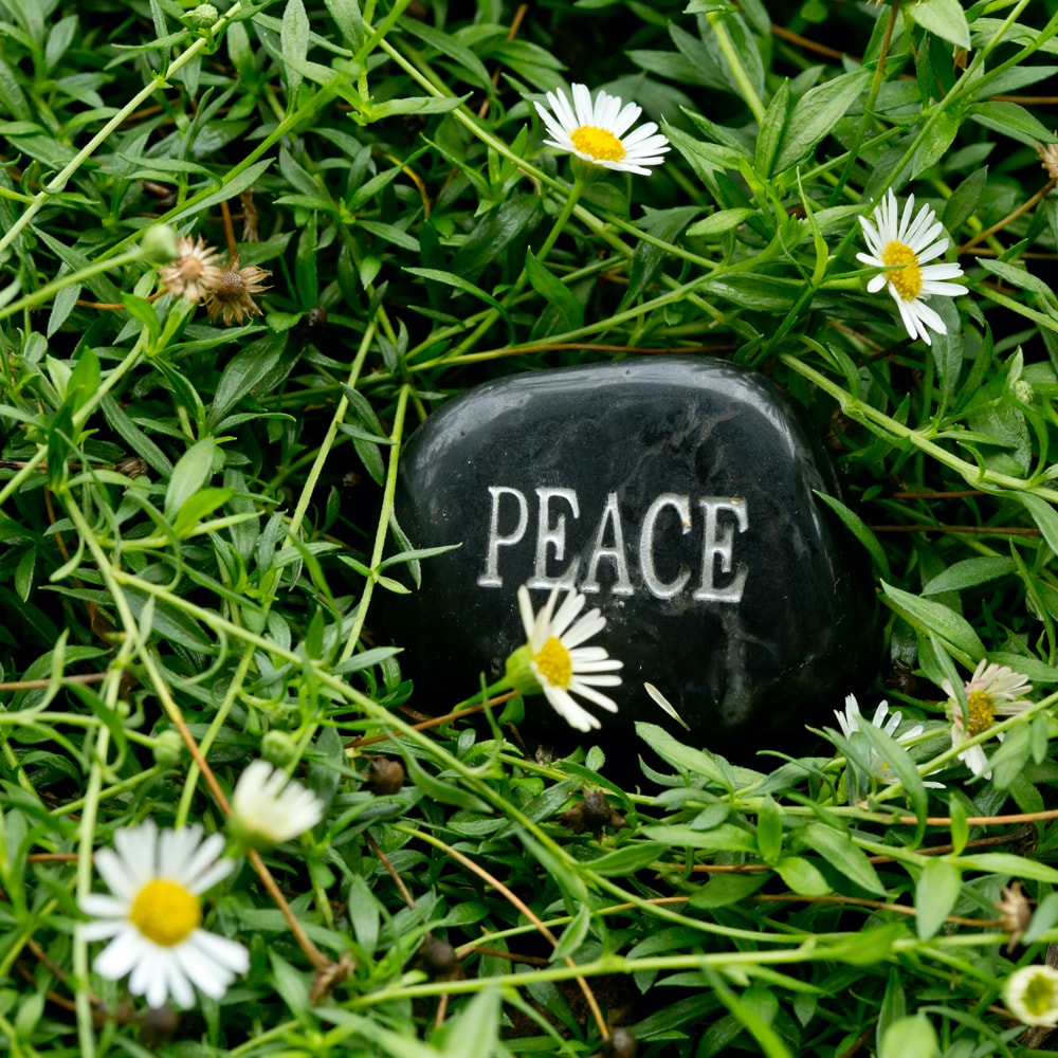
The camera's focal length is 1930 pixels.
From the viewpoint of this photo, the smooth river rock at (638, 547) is 33.1 centimeters away.
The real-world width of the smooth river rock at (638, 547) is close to 8.4 centimeters.
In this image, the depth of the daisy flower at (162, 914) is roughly 25.8 centimeters.
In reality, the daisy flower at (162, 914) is 2.5 centimeters wide.
